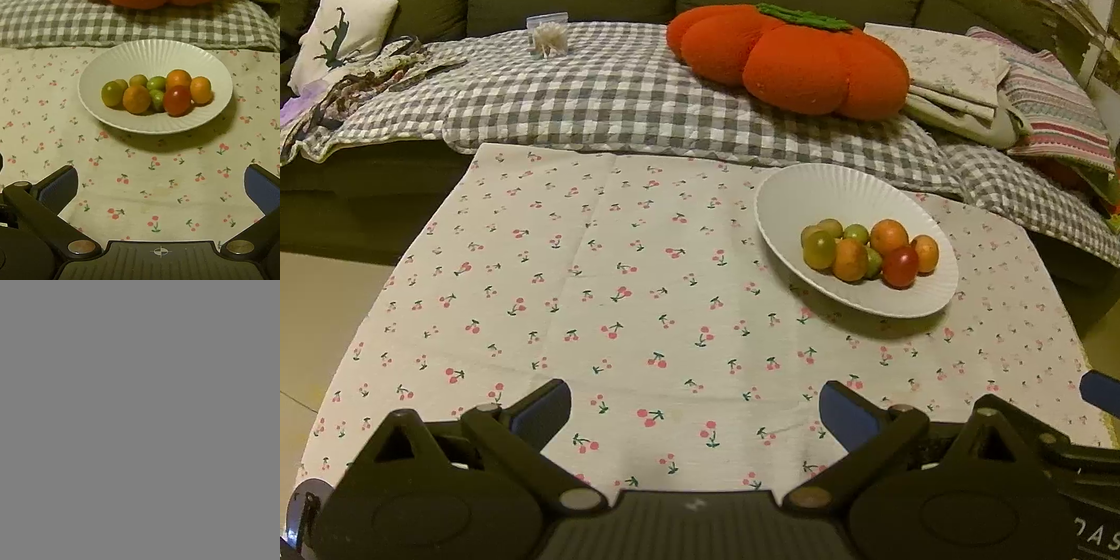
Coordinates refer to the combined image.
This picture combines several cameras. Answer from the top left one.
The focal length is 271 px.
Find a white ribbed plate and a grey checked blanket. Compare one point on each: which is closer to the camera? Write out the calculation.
White ribbed plate: at (154, 55), depth ≈ 45.1 cm
Grey checked blanket: at (53, 15), depth ≈ 52.2 cm
Depths: 45.1 < 52.2
Closer: white ribbed plate
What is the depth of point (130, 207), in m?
0.274
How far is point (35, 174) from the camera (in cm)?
29.7
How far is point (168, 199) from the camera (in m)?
0.281
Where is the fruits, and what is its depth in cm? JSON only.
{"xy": [158, 92], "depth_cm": 37.2}
